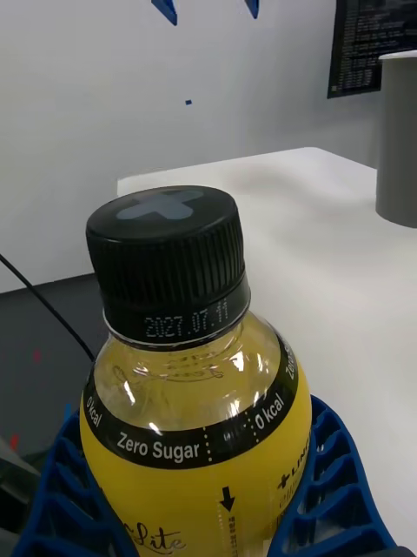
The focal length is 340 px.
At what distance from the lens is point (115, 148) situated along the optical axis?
171.1 cm

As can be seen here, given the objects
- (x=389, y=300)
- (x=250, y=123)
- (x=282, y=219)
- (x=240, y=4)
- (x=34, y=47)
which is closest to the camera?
(x=389, y=300)

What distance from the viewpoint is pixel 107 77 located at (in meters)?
1.560

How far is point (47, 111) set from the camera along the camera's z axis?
1568 millimetres

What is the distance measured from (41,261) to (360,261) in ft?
6.011

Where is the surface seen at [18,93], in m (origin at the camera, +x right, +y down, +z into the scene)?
(-0.833, -0.839, 1.508)

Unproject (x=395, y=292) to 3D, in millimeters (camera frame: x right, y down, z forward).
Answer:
(219, 13, 390)

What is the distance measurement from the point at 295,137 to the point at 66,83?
1.204m

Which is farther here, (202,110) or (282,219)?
(202,110)

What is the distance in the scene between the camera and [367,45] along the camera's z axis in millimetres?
1444

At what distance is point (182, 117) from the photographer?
171.9 cm

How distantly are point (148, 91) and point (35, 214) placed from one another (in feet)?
2.771

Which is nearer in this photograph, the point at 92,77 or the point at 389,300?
the point at 389,300

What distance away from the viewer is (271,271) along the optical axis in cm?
45.9

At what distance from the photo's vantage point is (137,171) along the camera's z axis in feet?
5.881

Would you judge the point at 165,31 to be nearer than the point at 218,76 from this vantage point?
Yes

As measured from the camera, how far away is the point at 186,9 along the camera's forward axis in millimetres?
1508

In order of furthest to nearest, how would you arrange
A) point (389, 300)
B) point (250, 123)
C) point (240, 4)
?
1. point (250, 123)
2. point (240, 4)
3. point (389, 300)

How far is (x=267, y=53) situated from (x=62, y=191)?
1.238m

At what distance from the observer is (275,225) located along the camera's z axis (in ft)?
1.917

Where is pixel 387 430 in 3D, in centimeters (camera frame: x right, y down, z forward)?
(13.4, 11.0, 24.9)

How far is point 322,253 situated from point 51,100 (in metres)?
1.585

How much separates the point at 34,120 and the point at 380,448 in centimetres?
183.2
